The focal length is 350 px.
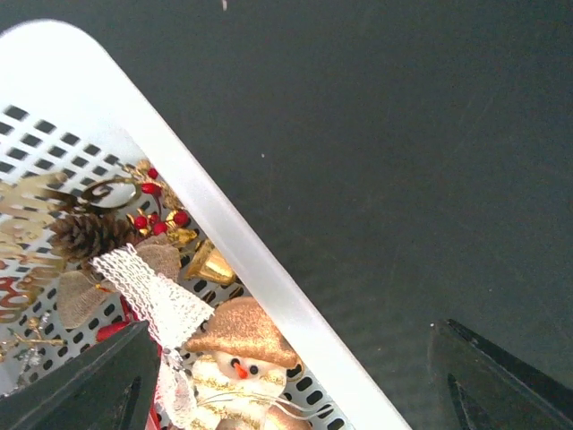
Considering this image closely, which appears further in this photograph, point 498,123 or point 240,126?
point 240,126

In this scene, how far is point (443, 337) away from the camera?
0.282 feet

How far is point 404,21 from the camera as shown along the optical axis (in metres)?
0.211

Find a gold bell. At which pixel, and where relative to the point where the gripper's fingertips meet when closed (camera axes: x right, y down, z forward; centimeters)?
[209, 264], offset (-4.3, -0.6, 10.0)

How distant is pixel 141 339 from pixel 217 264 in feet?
0.359

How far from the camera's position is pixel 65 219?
0.652 feet

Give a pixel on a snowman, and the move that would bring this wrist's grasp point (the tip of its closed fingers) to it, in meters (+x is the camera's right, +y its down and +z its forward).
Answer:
(235, 360), offset (-0.030, 0.049, 0.103)

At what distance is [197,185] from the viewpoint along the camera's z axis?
0.120 m

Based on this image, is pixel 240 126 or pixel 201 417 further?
pixel 240 126

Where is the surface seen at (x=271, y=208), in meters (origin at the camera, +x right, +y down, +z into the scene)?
(-0.007, -0.005, 0.222)

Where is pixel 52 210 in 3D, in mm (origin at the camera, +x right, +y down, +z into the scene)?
(-137, -4, 205)

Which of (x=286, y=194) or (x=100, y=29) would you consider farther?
(x=100, y=29)

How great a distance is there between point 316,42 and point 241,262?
0.555ft

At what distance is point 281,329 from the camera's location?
0.112m

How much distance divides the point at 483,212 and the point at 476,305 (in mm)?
52

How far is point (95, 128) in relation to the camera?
0.604 ft

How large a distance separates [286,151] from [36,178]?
14.1 centimetres

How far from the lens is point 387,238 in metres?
0.206

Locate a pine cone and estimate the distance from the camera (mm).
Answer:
[88,235], 202 mm

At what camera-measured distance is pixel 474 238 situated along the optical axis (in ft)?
0.641
